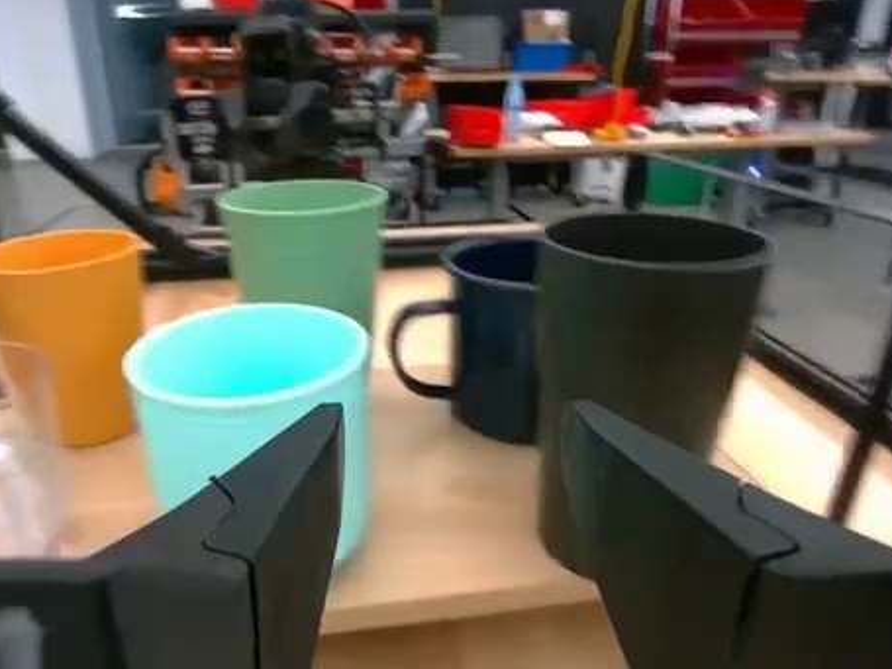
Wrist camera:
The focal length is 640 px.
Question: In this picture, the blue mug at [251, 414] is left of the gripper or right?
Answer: Left

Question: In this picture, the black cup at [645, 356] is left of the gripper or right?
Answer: Right

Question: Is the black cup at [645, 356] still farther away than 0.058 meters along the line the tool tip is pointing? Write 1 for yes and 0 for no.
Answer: 1

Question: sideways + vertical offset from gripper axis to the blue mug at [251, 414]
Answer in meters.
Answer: Left by 0.05 meters and down by 0.04 meters

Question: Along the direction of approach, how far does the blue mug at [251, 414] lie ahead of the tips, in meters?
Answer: 0.08 meters

